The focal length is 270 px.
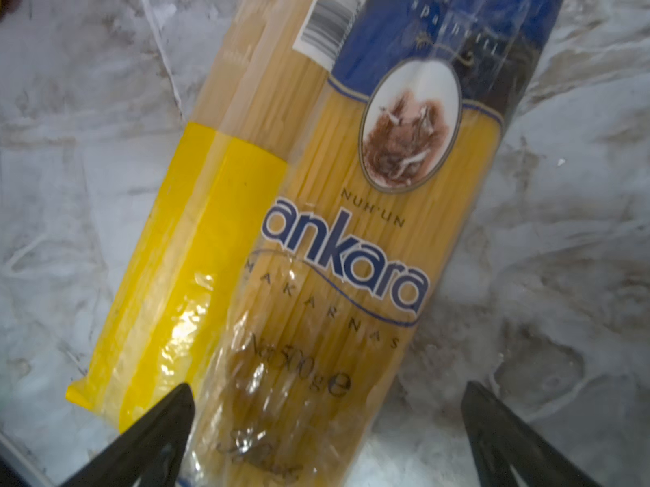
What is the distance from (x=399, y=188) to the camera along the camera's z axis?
0.111 m

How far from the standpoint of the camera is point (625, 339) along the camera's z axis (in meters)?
0.111

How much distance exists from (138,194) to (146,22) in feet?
0.383

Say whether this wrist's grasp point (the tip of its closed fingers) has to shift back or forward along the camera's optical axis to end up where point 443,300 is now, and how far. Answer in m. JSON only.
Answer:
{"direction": "forward", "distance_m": 0.034}

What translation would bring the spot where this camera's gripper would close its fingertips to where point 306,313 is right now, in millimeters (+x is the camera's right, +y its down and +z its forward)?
(-7, -24, 14)

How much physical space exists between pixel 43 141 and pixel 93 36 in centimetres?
8.0

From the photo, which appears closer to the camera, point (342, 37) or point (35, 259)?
point (342, 37)

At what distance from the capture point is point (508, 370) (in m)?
0.119

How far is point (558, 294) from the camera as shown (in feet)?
0.387

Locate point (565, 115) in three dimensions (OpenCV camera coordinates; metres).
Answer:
(0.112, -0.056, 0.126)

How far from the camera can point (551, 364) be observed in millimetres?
116

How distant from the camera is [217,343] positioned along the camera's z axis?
0.117m

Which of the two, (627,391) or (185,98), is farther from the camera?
(185,98)

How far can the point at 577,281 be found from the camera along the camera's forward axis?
117 mm

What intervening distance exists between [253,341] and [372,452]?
0.077m

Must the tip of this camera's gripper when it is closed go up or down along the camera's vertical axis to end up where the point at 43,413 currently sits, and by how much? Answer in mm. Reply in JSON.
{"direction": "down", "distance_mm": 49}

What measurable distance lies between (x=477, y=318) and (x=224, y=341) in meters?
0.111

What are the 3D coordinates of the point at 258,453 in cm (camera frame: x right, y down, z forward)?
(-2.5, 7.6, 10.6)

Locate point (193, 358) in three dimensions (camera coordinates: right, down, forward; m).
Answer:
(-0.060, 0.049, 0.125)

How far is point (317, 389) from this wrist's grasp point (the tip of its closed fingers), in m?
0.014

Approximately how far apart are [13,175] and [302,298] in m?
0.248

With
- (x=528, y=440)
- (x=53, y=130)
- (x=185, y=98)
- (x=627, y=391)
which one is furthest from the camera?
(x=53, y=130)

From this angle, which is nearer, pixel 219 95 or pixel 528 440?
pixel 528 440

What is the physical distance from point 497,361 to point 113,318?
0.183 meters

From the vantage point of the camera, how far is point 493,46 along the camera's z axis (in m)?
0.113

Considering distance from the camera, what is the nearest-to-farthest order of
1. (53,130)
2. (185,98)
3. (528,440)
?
(528,440)
(185,98)
(53,130)

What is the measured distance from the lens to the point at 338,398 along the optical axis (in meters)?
0.109
